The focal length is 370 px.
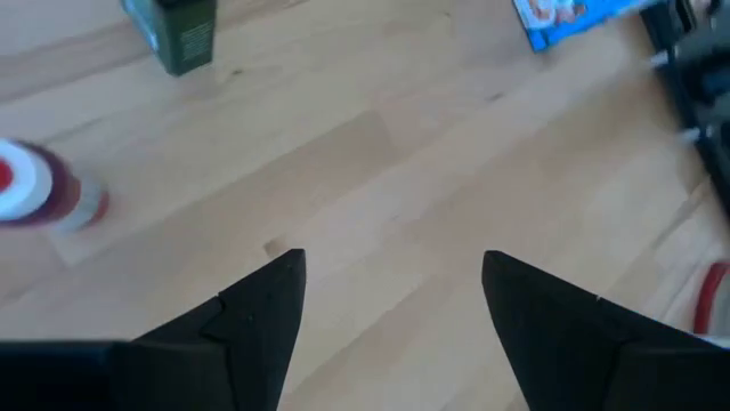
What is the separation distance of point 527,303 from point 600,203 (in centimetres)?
38.8

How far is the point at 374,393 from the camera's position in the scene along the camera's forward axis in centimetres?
27.5

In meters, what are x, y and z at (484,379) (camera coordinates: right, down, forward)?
(0.104, 0.151, 0.317)

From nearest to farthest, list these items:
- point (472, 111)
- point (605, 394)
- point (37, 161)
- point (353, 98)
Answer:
point (605, 394) < point (37, 161) < point (353, 98) < point (472, 111)

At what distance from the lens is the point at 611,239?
0.40 m

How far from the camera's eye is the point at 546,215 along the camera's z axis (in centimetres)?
36.5

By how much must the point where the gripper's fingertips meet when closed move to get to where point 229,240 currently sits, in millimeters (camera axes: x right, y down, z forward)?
(-98, 5, 134)

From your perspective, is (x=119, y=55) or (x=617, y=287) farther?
(x=617, y=287)

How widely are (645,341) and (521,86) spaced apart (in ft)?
1.17

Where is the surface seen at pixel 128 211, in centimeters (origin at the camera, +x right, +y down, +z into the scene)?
(-14.1, 0.5, 22.1)

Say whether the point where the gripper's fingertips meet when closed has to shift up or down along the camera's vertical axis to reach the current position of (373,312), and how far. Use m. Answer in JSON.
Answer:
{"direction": "down", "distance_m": 0.063}

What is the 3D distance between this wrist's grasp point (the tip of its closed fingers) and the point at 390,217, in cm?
18.5

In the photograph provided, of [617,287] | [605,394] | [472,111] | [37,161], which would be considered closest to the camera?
[605,394]

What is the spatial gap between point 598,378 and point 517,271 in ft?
0.10

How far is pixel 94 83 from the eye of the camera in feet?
0.72

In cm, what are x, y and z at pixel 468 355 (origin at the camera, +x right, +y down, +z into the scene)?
(8.9, 12.8, 31.2)

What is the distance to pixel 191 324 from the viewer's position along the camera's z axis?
0.208 feet

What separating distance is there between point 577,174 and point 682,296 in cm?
22.4

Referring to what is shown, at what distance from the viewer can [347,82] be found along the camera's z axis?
0.29m

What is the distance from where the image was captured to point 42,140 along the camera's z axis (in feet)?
0.68

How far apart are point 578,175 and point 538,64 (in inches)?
4.84

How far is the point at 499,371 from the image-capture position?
1.065 ft

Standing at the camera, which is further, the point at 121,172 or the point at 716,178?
the point at 716,178

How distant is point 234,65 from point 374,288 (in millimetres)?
189

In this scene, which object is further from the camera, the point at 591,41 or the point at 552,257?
the point at 591,41

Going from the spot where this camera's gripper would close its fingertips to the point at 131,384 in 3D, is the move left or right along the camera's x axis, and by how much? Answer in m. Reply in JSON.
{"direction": "left", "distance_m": 0.034}

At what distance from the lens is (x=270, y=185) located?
258 mm
